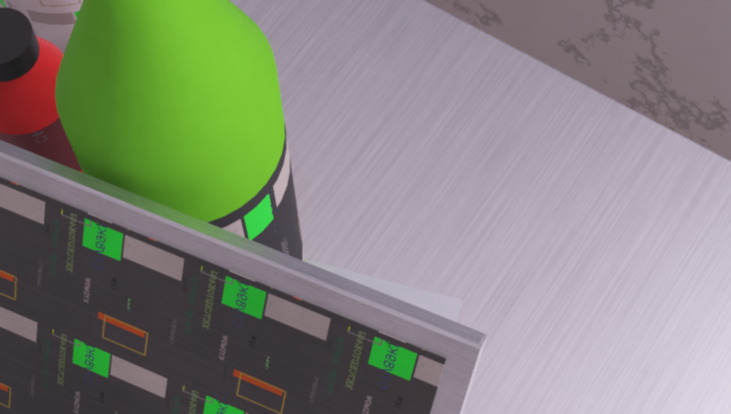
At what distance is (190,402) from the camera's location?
44.7cm

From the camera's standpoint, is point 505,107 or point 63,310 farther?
point 505,107

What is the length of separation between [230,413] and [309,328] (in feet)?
0.173

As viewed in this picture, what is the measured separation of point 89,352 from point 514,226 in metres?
0.243

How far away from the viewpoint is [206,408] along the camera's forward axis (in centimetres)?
44.5

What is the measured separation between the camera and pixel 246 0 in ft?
2.264

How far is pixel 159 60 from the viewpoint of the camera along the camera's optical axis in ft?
1.309

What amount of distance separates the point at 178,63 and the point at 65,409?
14.7 cm

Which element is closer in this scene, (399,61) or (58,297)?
(58,297)

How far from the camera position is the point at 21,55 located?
1.802 ft

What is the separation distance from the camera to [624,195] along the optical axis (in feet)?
2.068

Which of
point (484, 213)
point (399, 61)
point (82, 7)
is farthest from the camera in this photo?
point (399, 61)

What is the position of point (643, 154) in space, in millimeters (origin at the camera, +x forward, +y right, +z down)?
(641, 137, -26)

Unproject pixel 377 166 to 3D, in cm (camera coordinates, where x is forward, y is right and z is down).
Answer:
(64.1, 0.6, -2.0)

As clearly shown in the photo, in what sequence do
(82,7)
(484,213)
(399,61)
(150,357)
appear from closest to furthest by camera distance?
(82,7), (150,357), (484,213), (399,61)

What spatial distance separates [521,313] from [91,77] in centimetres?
26.5

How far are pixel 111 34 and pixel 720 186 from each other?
0.347 meters

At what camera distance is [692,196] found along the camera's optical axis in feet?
2.064

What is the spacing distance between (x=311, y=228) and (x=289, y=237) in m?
0.105

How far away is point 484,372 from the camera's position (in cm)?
58.9

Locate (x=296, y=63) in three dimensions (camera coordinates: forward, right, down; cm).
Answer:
(67.0, -3.6, -7.4)

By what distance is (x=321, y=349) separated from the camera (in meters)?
0.413

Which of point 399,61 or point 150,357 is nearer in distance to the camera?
point 150,357
